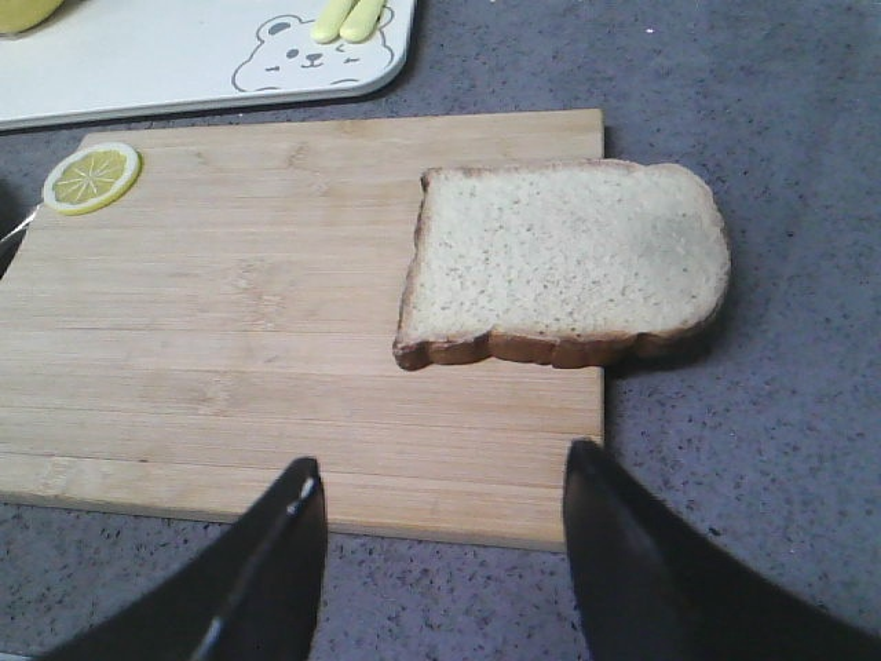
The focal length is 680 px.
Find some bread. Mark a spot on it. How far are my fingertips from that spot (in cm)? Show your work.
Where the fingertips would meet: pixel (453, 500), depth ≈ 11.7 cm
Bread: pixel (567, 263), depth ≈ 29.0 cm
Forward = object depth - fingertip depth = 29.0 - 11.7 = 17.3 cm
Right of the fingertips ≈ 5.3 cm
Down from the fingertips ≈ -5.4 cm
Total distance = sqrt(forward^2 + right^2 + down^2) = sqrt(17.3^2 + 5.3^2 + (-5.4)^2) = 18.9 cm
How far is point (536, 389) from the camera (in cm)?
27.7
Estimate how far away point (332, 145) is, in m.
0.39
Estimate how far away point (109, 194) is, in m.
0.39
